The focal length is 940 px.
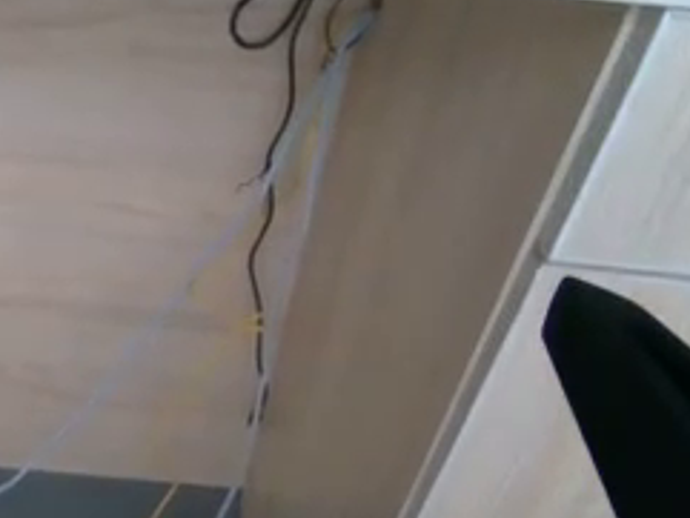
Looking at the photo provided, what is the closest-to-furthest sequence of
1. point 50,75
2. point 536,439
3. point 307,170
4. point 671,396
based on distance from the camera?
1. point 671,396
2. point 536,439
3. point 50,75
4. point 307,170

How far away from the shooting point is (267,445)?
1125 millimetres

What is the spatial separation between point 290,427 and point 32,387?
1.204 feet

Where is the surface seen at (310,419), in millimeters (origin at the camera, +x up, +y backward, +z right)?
(-155, -919, -35)

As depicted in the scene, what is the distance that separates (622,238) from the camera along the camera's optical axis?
48.7 cm

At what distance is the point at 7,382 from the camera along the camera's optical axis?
1134 mm

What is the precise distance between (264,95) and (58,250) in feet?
0.95

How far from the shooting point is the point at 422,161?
2.264ft

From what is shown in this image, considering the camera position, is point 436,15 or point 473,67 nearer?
point 473,67

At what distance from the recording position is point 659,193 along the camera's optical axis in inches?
18.58

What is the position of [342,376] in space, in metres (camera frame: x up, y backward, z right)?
(-0.102, -0.829, -0.005)

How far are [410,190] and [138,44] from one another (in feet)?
1.14

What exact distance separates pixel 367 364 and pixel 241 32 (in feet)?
1.16

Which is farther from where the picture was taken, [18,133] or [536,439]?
[18,133]

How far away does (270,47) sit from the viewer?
36.31 inches

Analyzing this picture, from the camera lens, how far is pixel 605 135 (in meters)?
0.46

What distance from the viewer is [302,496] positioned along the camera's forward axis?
0.92m

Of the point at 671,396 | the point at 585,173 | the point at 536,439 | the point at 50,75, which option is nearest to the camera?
the point at 671,396

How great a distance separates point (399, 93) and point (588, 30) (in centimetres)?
28.7

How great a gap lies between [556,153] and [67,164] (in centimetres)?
60.8

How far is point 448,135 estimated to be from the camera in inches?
25.39

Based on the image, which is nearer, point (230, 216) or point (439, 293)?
point (439, 293)

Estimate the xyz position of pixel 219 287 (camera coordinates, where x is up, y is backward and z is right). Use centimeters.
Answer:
(-3.2, -108.1, -14.6)
